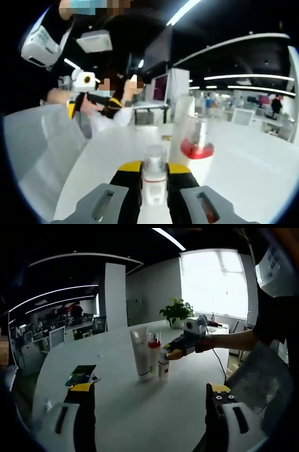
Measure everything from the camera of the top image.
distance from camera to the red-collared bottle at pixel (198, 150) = 10 cm
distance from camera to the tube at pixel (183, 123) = 14 cm
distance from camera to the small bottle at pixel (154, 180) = 9 cm
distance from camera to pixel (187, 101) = 14 cm
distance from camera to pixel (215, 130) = 57 cm
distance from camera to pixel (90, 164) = 22 cm
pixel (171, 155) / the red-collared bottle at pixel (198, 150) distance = 8 cm
